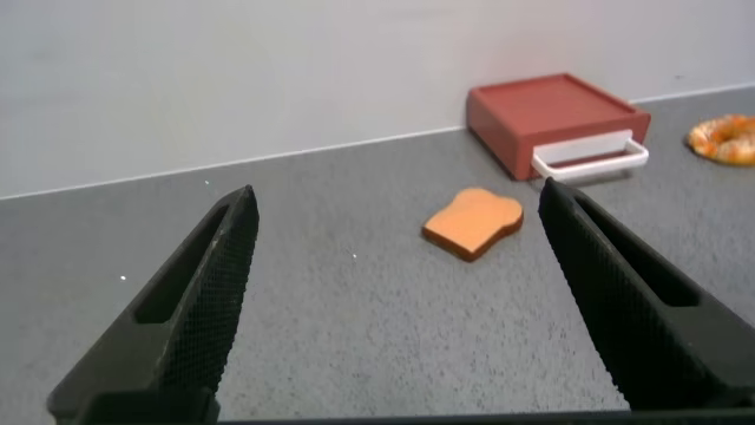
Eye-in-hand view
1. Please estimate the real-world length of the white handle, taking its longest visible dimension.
15.7 cm.
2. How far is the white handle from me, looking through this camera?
55.2 cm.
